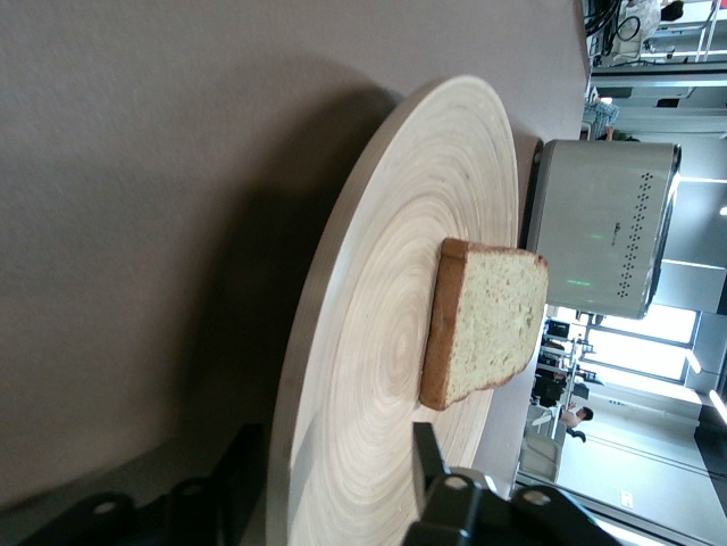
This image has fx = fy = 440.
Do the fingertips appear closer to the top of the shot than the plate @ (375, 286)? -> No.
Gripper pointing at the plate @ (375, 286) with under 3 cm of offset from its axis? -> No
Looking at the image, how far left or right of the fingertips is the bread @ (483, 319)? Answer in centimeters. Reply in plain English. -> Compared with the fingertips, the bread @ (483, 319) sits off to the side by 9.3 cm right.
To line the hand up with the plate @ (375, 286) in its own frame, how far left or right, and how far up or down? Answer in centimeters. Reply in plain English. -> To center the plate @ (375, 286) on the tool axis, the gripper moves 1.4 cm right and 5.3 cm up.
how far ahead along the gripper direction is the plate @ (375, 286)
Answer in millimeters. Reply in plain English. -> The axial distance from the jaws to the plate @ (375, 286) is 58 mm.
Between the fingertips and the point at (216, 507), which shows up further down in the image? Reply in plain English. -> The point at (216, 507) is further down in the image.
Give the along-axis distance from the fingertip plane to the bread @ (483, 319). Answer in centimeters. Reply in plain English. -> Moving straight along its axis, the tool tip reaches the level of the bread @ (483, 319) after 15.1 cm.
